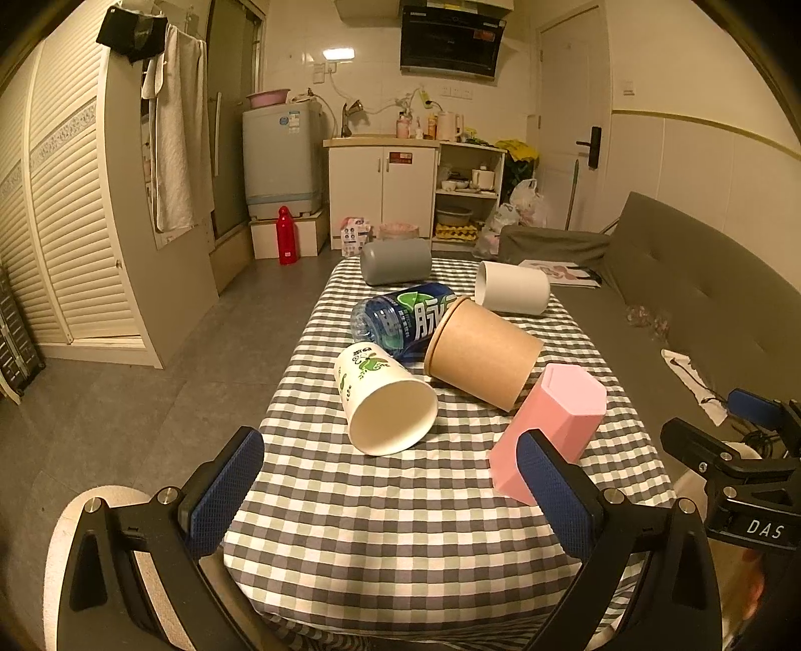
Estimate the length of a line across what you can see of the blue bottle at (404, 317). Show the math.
True span ≈ 6.5 cm
Edges: (398, 291), (413, 351)
Span in pixels = √((413 − 398)² + (351 − 291)²) = 62 px
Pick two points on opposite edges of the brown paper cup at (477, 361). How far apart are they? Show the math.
True span ≈ 7.2 cm
Edges: (464, 390), (499, 317)
Span in pixels = √((499 − 464)² + (390 − 317)²) = 81 px
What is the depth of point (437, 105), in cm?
178.7
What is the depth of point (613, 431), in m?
0.240
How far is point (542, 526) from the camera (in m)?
0.175
